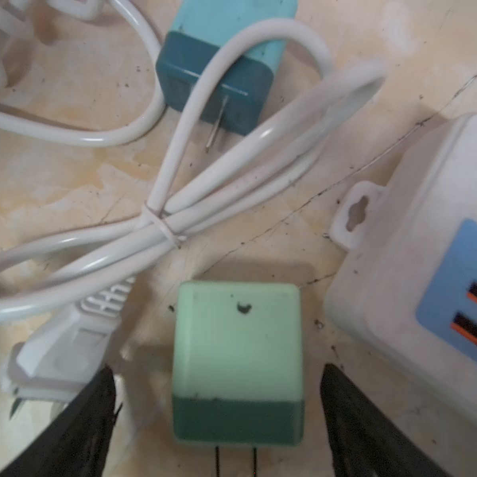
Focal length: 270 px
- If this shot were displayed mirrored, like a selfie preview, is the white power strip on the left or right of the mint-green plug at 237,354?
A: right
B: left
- B
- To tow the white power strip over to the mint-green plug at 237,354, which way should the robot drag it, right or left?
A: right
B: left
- B
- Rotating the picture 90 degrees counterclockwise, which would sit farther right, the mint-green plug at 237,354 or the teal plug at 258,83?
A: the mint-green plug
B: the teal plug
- A
